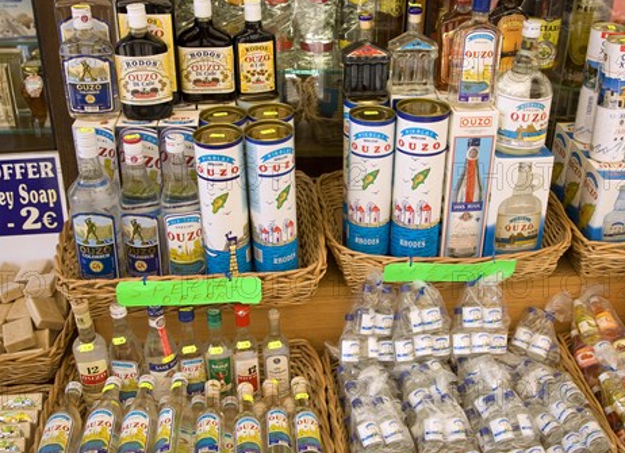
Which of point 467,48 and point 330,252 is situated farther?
point 330,252

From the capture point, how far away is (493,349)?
74.2 inches

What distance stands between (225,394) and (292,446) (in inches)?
10.3

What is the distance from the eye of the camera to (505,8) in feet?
6.39

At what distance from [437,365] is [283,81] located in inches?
40.8

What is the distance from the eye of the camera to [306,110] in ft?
7.75

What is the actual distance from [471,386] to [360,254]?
442mm

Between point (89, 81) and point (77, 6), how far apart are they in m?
0.18

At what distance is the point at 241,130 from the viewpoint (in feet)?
5.38

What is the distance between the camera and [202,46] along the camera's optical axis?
5.84 ft

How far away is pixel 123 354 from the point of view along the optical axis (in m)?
1.86

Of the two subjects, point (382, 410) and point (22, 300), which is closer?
point (382, 410)

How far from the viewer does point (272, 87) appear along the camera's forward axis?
1.85m

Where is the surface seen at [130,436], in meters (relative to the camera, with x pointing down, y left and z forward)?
(0.47, 0.41, 1.63)

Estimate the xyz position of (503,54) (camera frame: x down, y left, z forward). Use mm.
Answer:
(-458, -510, 1947)

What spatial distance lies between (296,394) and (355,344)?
0.63 ft

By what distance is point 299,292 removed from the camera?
177 centimetres

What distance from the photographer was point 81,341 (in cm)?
184

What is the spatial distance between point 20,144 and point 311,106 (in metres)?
0.91

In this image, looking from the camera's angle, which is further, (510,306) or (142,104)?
(510,306)

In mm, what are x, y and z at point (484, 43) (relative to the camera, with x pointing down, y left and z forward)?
(-427, -403, 1709)
